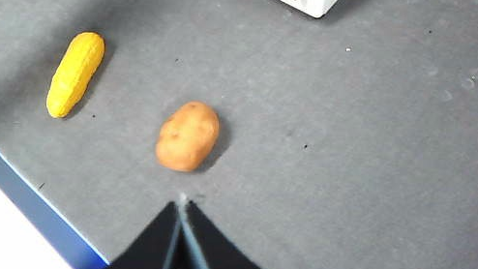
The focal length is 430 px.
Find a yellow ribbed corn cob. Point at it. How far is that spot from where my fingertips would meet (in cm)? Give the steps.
Where the fingertips would meet: pixel (182, 211), depth ~ 13.4 cm
Yellow ribbed corn cob: pixel (75, 74), depth ~ 57.2 cm
Ahead = object depth - fingertip depth = 57.2 - 13.4 = 43.8 cm
Right of the fingertips ~ -14.0 cm
Down from the fingertips ~ -9.6 cm
Total distance = sqrt(ahead**2 + right**2 + down**2) = sqrt(43.8**2 + (-14.0)**2 + (-9.6)**2) = 47.0 cm
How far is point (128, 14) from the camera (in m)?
0.658
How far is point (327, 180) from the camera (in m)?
0.497
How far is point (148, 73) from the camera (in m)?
0.602
